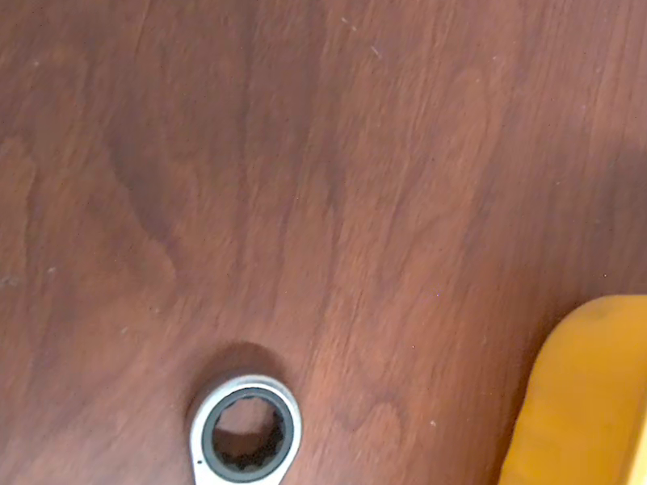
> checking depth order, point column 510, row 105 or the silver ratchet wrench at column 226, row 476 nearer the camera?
The nearer one is the silver ratchet wrench at column 226, row 476.
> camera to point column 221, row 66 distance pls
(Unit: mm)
Maybe 161 millimeters.
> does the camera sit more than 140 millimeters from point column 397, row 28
Yep
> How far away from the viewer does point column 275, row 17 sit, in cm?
Approximately 16.6 centimeters.
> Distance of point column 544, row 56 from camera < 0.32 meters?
Yep
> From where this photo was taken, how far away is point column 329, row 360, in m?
I'd say 0.173 meters.
